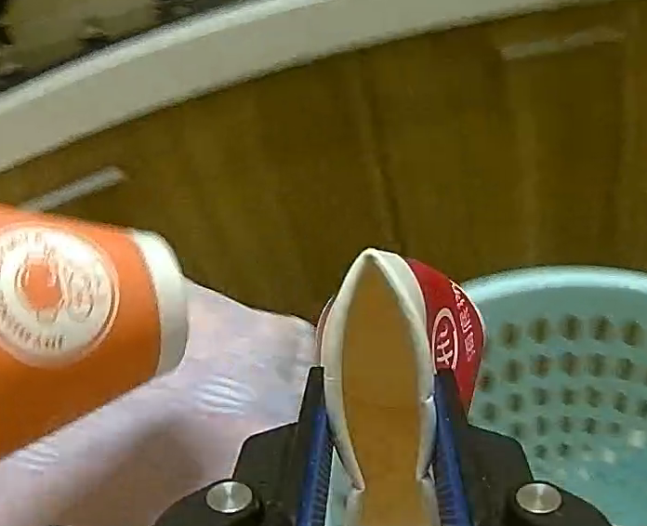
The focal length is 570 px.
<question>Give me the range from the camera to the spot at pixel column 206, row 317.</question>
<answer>12.2 in.</answer>
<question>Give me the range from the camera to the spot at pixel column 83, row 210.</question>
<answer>19.2 in.</answer>
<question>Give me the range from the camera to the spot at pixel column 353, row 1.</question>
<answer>17.1 in.</answer>
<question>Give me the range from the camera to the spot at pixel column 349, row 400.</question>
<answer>4.1 in.</answer>
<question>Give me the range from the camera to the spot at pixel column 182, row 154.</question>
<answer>19.1 in.</answer>
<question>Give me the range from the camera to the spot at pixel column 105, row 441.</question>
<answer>9.5 in.</answer>
